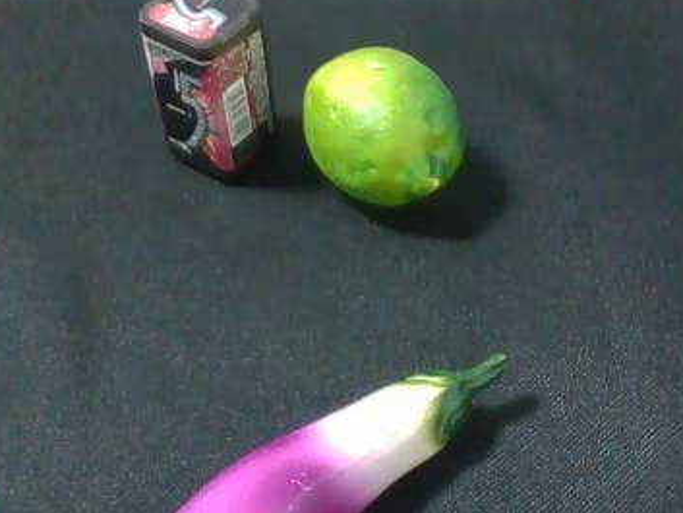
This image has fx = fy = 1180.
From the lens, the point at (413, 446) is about 41.1 cm away.
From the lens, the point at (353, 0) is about 66.6 cm away.
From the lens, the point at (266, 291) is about 50.5 cm away.
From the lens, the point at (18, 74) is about 62.6 cm away.
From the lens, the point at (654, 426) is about 44.8 cm away.
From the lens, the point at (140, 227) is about 53.6 cm away.
